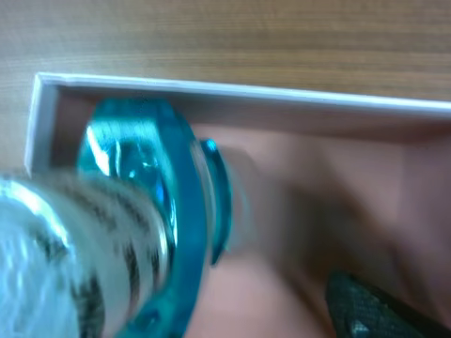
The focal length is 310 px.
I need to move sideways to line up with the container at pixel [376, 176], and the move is 10.6 cm right.
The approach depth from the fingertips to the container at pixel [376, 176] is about 10.7 cm.
